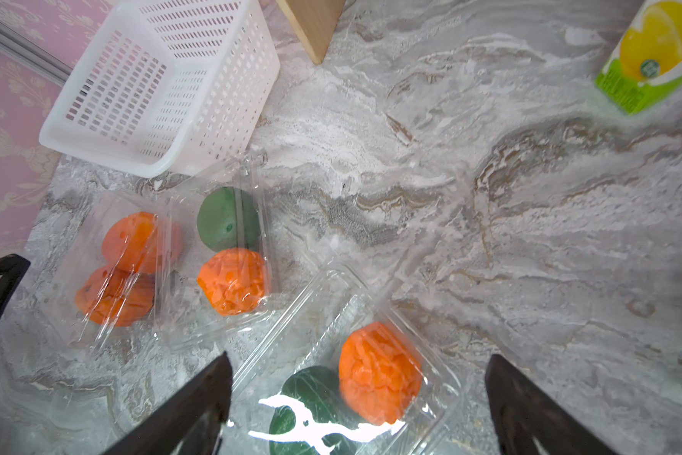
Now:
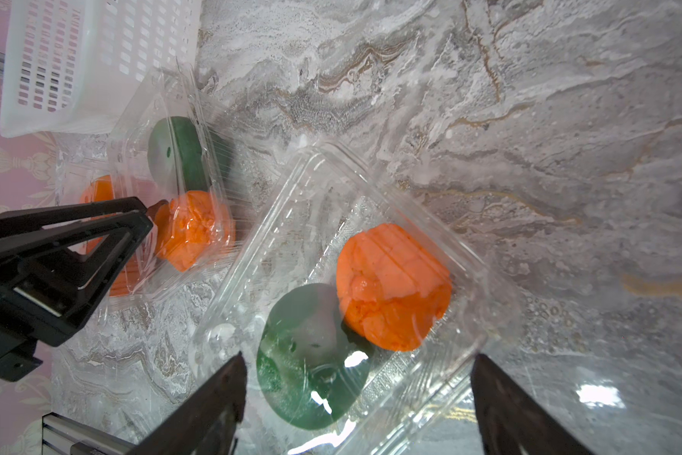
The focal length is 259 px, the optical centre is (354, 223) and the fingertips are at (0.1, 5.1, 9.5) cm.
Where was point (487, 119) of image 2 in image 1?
[479, 277]
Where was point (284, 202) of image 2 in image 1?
[312, 290]
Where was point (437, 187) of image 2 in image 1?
[438, 314]
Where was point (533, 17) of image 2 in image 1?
[516, 220]
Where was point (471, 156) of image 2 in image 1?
[465, 299]
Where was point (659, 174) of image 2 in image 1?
[581, 354]
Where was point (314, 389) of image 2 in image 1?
out of view
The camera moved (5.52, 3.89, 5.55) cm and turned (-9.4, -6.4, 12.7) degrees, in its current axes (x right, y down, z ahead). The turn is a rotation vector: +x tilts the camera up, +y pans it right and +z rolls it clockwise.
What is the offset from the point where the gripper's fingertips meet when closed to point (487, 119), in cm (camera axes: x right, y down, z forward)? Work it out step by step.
Match in image 1: (479, 277)
Lens distortion: small, but non-square pixels can throw off triangulation
Depth: about 15.7 cm
Right of the camera: about 8.1 cm
Down from the camera: about -5.9 cm
Offset = (right, down, depth) - fingertips = (8.1, -5.9, 15.7) - (0.1, 5.1, 9.5) = (8.0, -11.0, 6.2) cm
Is that point where the fingertips would close? no
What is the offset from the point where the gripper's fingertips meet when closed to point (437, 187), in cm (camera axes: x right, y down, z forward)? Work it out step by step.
Match in image 1: (438, 314)
Lens distortion: small, but non-square pixels can throw off triangulation
Depth: about 16.9 cm
Right of the camera: about 5.5 cm
Down from the camera: about -2.2 cm
Offset = (right, down, depth) - fingertips = (5.5, -2.2, 16.9) - (0.1, 5.1, 9.5) = (5.4, -7.3, 7.4) cm
Is that point where the fingertips would close? no
